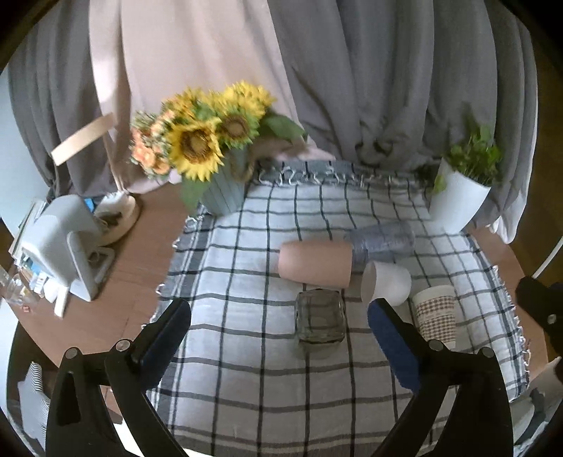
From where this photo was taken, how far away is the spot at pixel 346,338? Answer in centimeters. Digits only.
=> 27.6
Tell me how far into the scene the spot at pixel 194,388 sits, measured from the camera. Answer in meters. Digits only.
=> 0.227
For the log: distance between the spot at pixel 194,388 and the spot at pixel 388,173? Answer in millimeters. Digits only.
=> 638
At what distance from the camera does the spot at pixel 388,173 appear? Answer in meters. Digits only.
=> 0.519
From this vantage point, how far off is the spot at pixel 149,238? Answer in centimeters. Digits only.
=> 43.6
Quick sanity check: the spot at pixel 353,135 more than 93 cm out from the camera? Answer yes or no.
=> no
